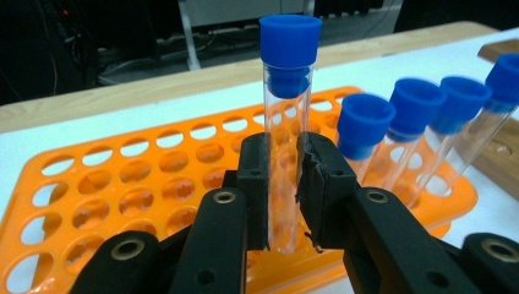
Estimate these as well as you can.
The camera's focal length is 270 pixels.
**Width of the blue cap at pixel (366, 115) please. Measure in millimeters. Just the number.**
15

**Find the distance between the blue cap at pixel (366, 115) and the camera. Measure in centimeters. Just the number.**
8.2

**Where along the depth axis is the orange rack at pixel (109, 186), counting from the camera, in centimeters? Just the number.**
14.9

